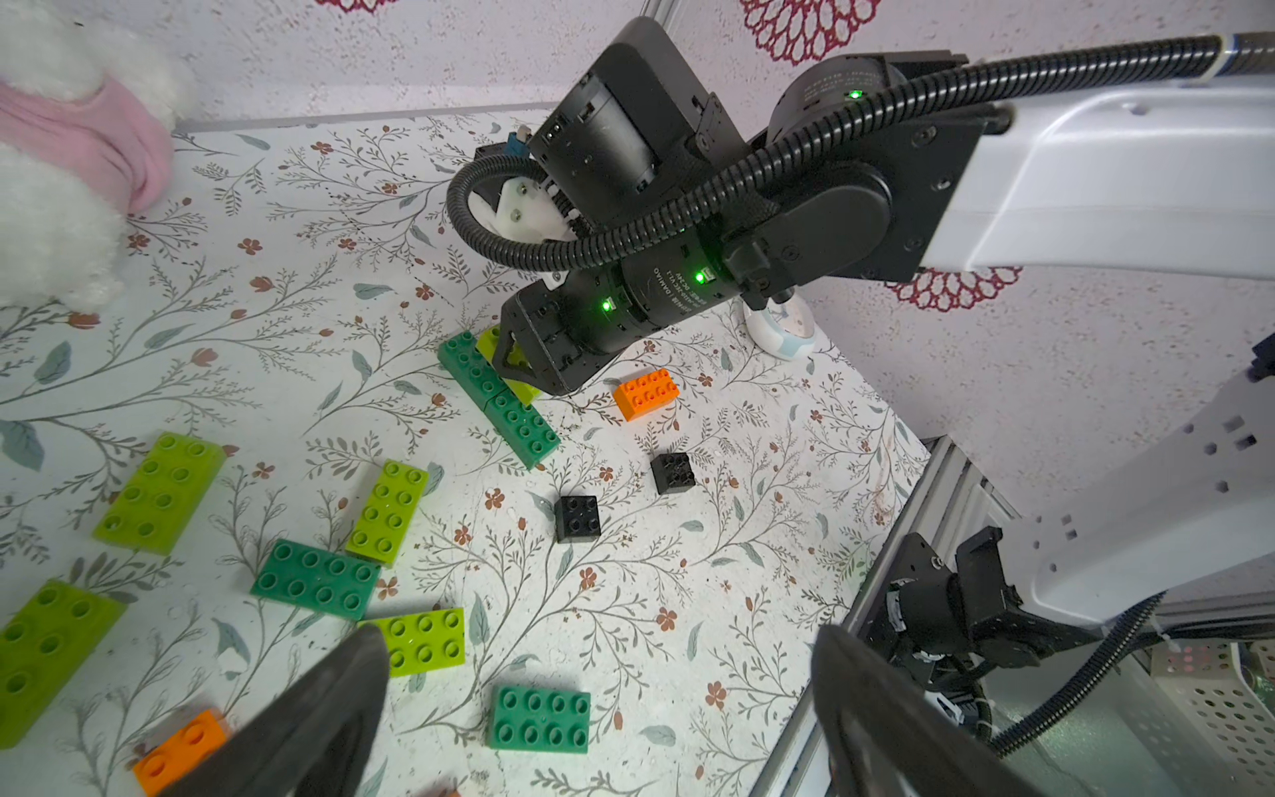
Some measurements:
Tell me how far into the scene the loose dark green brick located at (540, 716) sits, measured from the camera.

Estimated at 29.1 centimeters.

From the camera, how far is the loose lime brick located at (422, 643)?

It's 28.5 centimeters away.

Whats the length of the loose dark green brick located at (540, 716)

It's about 6.8 centimeters long.

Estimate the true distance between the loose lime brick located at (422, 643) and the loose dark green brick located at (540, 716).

It's about 8.9 centimeters.

